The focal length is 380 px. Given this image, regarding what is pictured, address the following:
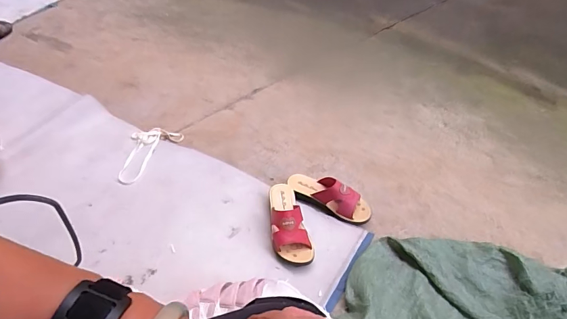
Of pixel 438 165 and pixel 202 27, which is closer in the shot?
pixel 438 165

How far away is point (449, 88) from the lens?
4.734 feet

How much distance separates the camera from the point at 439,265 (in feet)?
2.788

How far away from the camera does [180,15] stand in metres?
1.913

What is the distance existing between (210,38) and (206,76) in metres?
0.346

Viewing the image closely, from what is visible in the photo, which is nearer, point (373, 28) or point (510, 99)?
point (510, 99)

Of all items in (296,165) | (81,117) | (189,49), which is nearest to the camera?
(296,165)

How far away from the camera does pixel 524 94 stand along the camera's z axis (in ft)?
4.792

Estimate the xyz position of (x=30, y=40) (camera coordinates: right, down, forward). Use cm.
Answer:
(-108.3, -50.9, 163.1)

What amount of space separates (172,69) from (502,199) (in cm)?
120.2

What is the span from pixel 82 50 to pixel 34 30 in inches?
11.71

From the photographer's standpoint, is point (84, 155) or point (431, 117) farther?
point (431, 117)

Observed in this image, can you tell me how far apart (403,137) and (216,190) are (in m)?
0.623

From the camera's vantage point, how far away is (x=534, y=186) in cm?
108.9

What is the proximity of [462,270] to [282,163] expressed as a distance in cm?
53.6

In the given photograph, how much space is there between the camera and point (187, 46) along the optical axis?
5.405 feet

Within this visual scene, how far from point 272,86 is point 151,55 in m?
0.537

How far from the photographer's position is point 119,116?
1.243 m

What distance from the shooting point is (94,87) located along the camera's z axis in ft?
4.439

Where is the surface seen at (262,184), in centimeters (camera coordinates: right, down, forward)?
(-5.8, 6.7, 103.4)

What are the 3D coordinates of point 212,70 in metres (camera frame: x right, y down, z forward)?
(-0.277, -0.349, 1.492)

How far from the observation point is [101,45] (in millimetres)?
1636

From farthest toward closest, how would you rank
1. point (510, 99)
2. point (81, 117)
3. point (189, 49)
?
point (189, 49) > point (510, 99) > point (81, 117)
